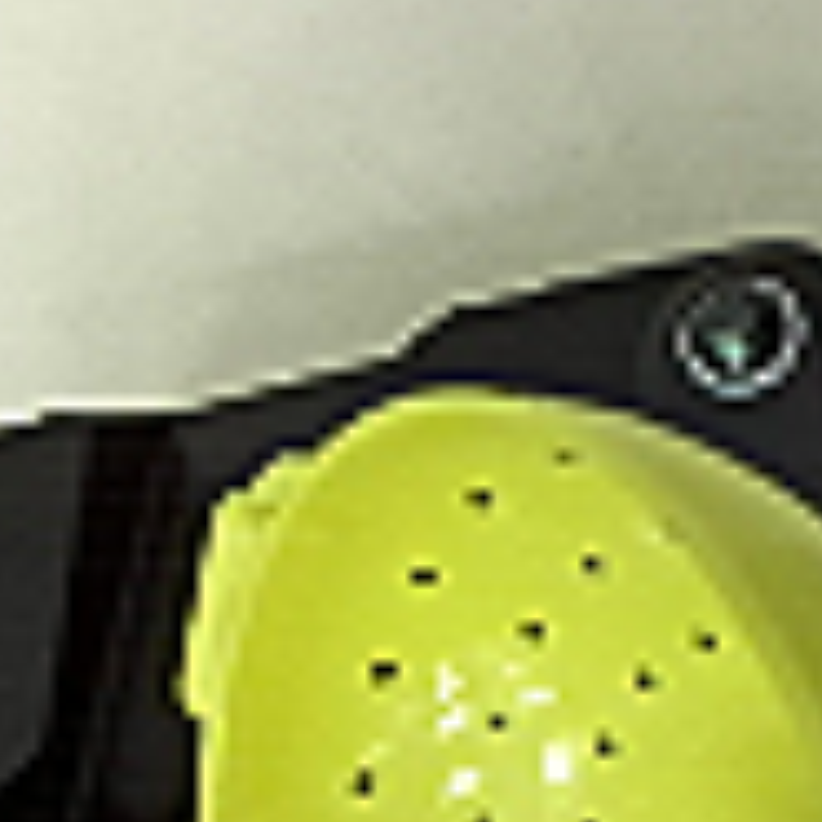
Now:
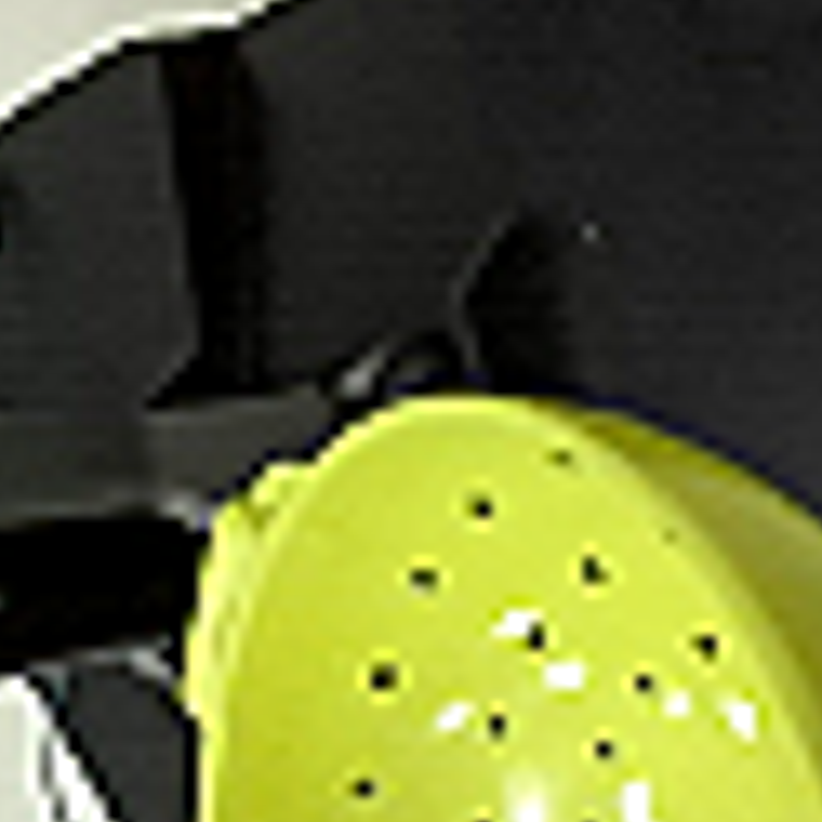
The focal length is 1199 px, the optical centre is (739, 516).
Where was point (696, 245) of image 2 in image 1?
hidden
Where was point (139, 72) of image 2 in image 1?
[62, 442]
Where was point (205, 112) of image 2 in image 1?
[121, 493]
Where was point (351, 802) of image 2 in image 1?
moved
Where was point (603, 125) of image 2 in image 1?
hidden
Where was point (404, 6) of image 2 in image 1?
hidden
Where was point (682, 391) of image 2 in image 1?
out of view
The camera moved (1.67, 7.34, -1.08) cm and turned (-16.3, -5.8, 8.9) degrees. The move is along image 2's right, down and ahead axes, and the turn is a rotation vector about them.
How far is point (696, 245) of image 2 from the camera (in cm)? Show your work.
Same point in image 1: hidden, so can't triangulate
Depth ≈ 49.2 cm
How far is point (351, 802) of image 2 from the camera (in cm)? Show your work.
Same point in image 1: it moved, so can't triangulate
Depth ≈ 18.1 cm
